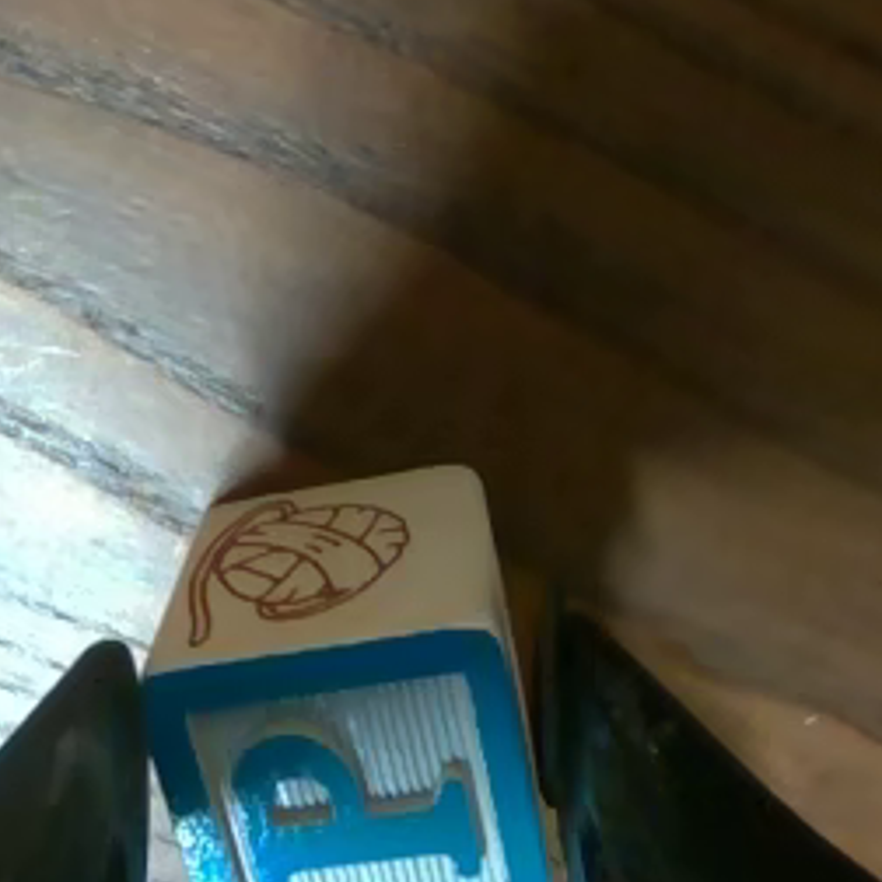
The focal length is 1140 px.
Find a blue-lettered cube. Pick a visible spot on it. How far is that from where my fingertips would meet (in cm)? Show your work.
Where the fingertips would meet: at (309, 726), depth ≈ 9.5 cm
Blue-lettered cube: at (334, 701), depth ≈ 8.6 cm
Ahead = object depth - fingertip depth = 8.6 - 9.5 = -0.9 cm
Right of the fingertips ≈ 0.2 cm
Down from the fingertips ≈ -0.5 cm
Straight-line distance = √(ahead² + right² + down²) = √((-0.9)² + 0.2² + (-0.5)²) = 1.0 cm
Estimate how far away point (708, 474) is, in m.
0.113
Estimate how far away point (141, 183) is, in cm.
10.9
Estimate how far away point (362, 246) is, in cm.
10.9
